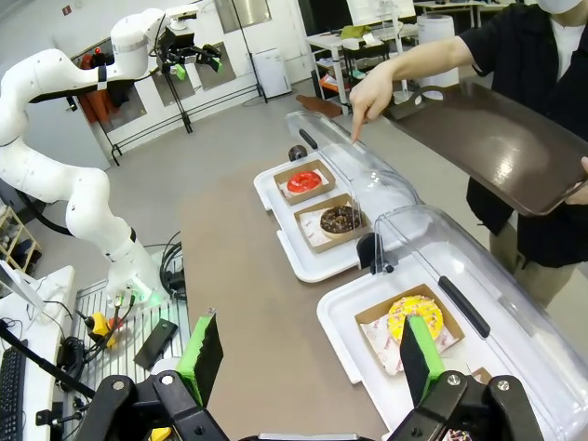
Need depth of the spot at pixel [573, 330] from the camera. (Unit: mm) 1146 mm.
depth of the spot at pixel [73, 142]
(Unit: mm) 3120 mm.
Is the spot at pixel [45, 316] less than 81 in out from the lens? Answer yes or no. Yes.
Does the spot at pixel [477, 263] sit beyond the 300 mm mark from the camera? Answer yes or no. Yes.
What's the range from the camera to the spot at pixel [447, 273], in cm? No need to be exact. 60 cm.
